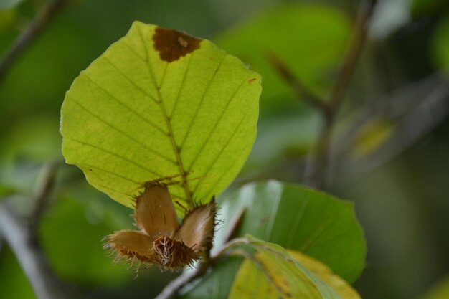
**Question:** How wide must the gripper open to fit around the fuzzy seed pod?
A. 6 centimetres
B. 2 centimetres
C. 3 centimetres
**Answer:** C

**Question:** Determine the length of the leaf midrib located at (168,124).
A. 6 centimetres
B. 3 centimetres
**Answer:** A

**Question:** Planning a pinch grasp on the green leaf located at (161,116): how wide is it?
A. 9 centimetres
B. 16 centimetres
C. 6 centimetres
D. 26 centimetres
**Answer:** C

**Question:** Checking: how far is the green leaf located at (161,116) from the fuzzy seed pod located at (163,231)?
A. 2 centimetres
B. 5 centimetres
C. 4 centimetres
**Answer:** C

